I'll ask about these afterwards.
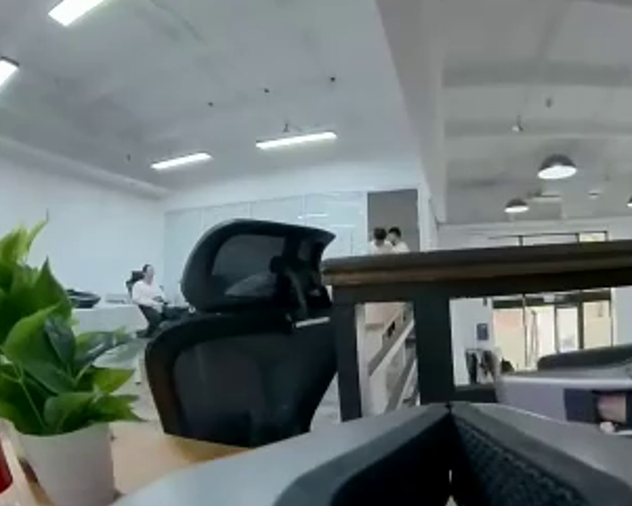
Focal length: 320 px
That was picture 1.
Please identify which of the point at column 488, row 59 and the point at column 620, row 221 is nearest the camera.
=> The point at column 488, row 59.
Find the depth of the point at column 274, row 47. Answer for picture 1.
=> About 12.6 feet.
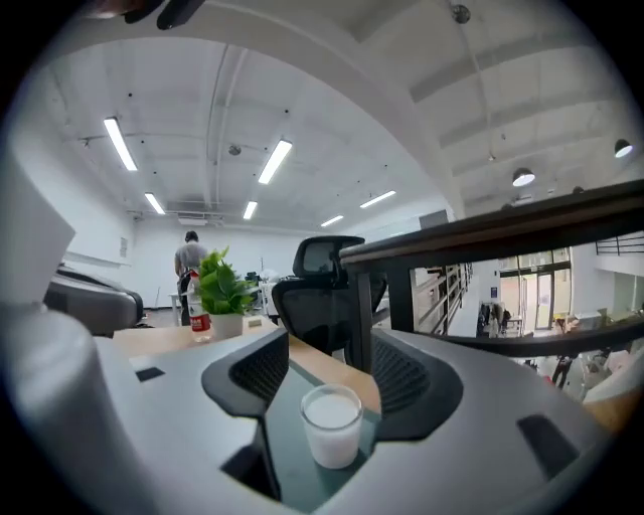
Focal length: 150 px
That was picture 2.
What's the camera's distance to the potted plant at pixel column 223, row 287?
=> About 1.3 feet.
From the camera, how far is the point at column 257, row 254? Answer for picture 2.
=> About 18.9 feet.
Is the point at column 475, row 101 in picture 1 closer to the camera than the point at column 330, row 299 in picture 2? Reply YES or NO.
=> NO.
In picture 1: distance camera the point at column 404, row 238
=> About 17.5 feet.
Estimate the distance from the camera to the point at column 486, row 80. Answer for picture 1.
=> About 12.2 feet.
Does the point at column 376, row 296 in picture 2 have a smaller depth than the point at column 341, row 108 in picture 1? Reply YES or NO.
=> YES.
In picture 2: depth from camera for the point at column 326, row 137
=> About 9.3 feet.
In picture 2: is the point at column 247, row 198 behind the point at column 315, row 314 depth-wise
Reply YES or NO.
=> YES.
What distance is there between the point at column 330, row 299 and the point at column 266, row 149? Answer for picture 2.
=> About 12.4 feet.
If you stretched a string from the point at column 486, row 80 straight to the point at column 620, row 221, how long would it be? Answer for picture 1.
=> About 17.4 feet.
